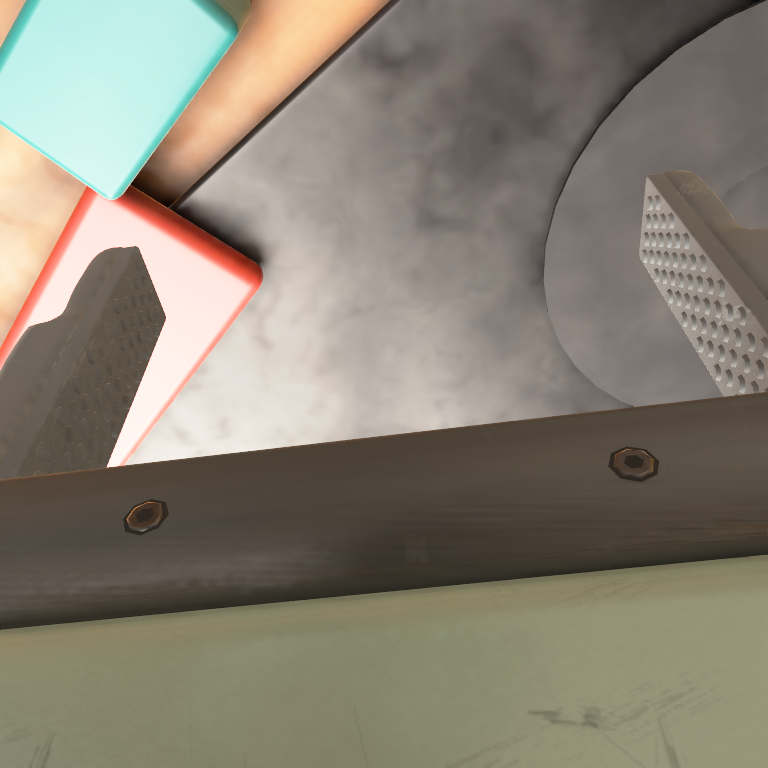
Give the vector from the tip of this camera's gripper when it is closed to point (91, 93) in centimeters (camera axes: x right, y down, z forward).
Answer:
(-12.5, -9.2, 13.9)

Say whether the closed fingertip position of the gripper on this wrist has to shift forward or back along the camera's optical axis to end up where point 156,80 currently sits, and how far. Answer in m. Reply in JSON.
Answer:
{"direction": "forward", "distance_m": 0.137}

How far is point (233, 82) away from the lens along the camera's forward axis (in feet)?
1.145

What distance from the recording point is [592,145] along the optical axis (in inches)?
14.01

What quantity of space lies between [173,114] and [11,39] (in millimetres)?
67

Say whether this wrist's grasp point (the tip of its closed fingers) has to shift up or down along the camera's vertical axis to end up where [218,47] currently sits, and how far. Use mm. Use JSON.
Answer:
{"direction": "up", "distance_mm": 107}

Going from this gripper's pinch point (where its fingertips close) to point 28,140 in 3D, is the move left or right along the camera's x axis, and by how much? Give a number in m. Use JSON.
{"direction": "left", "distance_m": 0.158}

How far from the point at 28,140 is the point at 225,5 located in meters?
0.106

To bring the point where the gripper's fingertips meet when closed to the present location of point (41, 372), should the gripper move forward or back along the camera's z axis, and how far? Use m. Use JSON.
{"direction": "back", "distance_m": 0.039}

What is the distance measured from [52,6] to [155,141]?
62mm

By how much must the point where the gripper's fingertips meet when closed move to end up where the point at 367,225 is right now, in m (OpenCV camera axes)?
(-0.011, -0.056, 0.226)

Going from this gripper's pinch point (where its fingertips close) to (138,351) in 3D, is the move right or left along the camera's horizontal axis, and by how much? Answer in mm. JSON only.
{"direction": "left", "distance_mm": 54}

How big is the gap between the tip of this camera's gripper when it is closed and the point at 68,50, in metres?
0.211

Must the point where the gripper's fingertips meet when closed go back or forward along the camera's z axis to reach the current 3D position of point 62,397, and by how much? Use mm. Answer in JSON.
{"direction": "back", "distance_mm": 42}

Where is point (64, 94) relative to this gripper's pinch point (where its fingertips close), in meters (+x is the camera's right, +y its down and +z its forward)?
(-0.137, -0.092, 0.140)

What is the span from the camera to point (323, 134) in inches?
14.00

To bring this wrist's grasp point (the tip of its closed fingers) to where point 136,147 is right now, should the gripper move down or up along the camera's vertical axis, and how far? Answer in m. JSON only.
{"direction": "up", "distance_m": 0.074}

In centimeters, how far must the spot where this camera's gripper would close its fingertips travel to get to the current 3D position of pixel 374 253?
24.1

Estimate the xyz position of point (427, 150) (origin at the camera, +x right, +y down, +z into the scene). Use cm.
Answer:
(2.2, -11.9, 36.1)

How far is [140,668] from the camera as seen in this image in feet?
0.197
